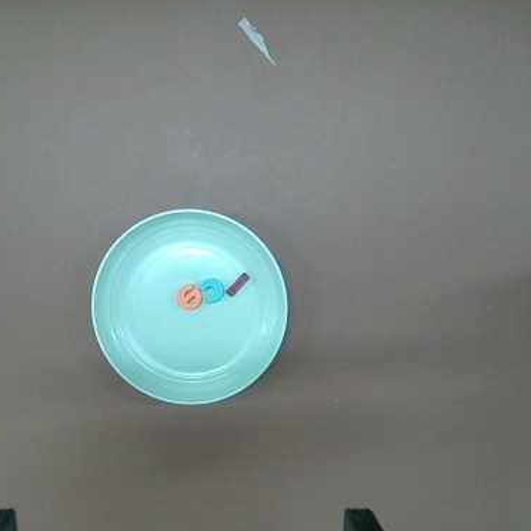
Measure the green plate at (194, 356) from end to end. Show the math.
Real size ~ 19.6 cm
Edges: (92, 306), (287, 306)
Size in the image = 287 - 92 = 195 px
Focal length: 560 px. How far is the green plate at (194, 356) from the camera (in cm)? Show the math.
Depth = focal length * real size / size in the image = 560 * 19.6 / 195 = 56.3 cm
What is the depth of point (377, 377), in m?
0.586
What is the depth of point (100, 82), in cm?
55.4
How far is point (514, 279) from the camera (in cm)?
57.0
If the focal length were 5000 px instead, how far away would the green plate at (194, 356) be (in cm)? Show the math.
Depth = focal length * real size / size in the image = 5000 * 19.6 / 195 = 502.6 cm
